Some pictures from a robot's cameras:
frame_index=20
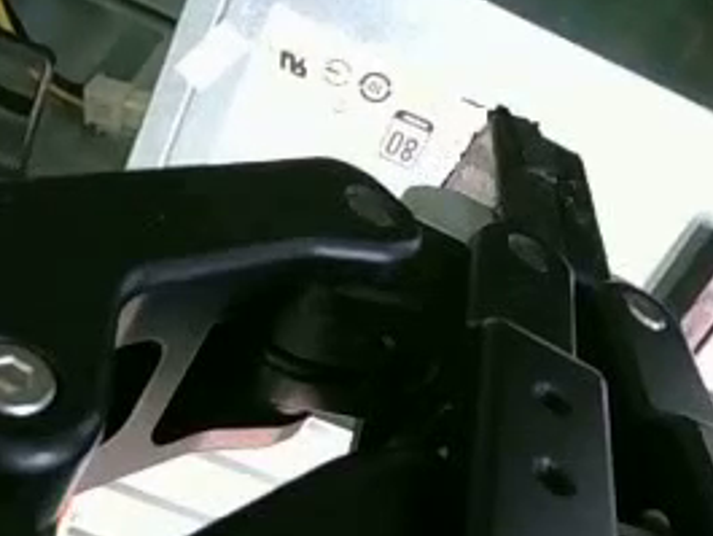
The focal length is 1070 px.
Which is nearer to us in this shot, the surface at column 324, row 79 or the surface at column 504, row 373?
surface at column 504, row 373
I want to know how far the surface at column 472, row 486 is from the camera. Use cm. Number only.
8.1
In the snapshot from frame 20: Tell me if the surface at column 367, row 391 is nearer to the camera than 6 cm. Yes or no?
No
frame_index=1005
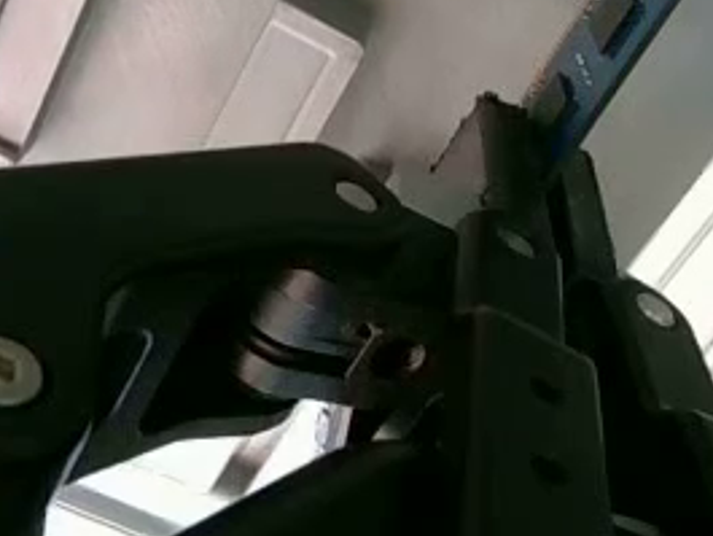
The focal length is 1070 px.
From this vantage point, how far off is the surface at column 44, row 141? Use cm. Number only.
21.9
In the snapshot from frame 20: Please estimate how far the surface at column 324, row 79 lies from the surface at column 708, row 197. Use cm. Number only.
8.5
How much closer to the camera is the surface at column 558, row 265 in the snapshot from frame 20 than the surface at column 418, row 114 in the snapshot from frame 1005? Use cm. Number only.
8.4
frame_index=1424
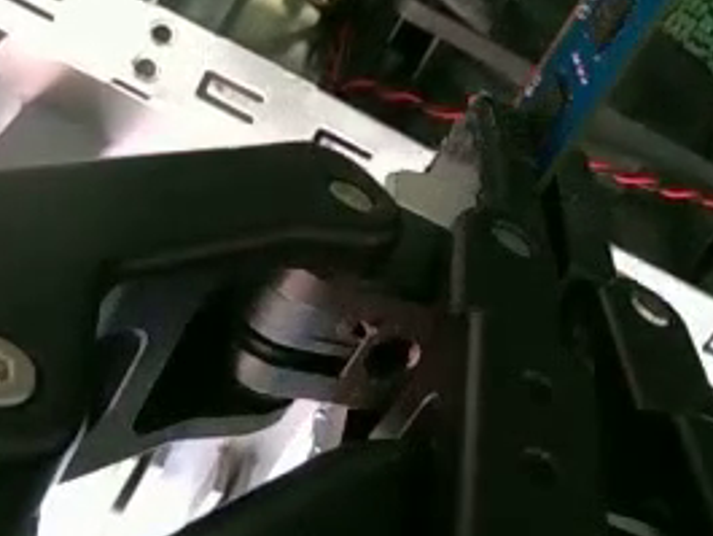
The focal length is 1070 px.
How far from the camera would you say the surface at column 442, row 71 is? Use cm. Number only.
20.2
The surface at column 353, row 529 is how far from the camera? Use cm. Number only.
8.2
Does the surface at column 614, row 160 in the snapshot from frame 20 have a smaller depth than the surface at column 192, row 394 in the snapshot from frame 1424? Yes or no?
No
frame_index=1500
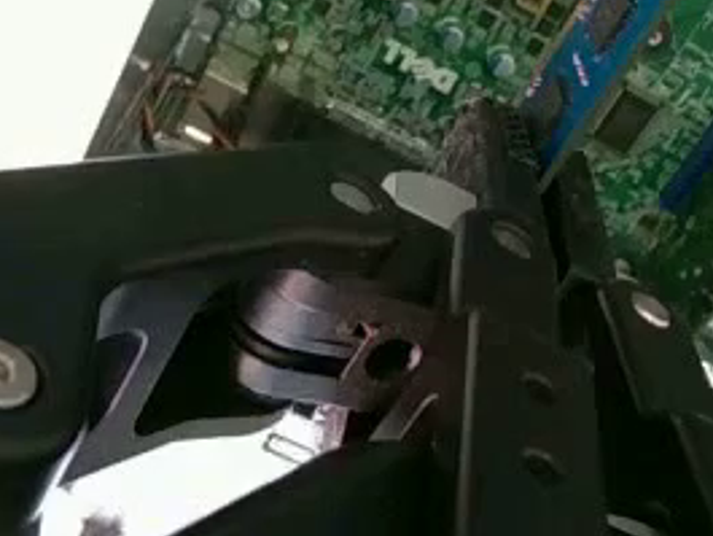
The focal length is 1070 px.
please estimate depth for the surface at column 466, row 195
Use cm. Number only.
14.2
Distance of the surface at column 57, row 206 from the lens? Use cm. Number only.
9.7
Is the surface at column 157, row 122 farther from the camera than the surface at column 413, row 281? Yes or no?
Yes
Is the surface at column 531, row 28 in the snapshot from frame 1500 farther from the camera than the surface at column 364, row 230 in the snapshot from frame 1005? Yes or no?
Yes
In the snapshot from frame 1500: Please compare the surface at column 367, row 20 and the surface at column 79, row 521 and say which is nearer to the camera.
surface at column 367, row 20
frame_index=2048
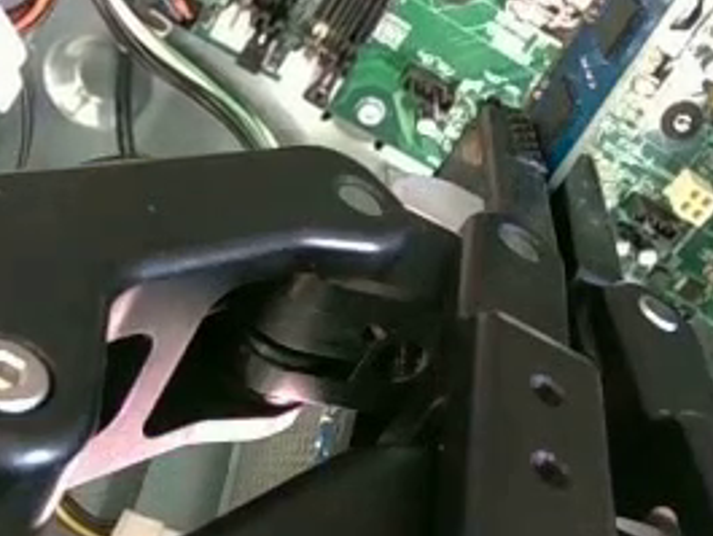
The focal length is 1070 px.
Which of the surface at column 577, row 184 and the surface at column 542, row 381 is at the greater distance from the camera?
surface at column 577, row 184
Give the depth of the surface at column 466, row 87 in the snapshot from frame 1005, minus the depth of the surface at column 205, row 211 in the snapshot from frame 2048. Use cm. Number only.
10.0
